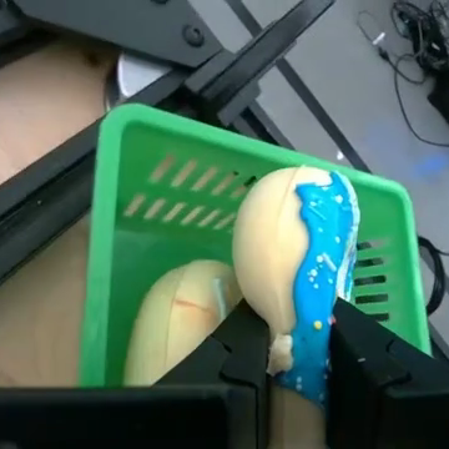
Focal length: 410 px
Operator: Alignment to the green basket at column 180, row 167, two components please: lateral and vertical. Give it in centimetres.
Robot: You'd go 3.0 cm left and 3.1 cm up.
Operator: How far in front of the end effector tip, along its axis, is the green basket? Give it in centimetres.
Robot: 2.2 cm ahead.
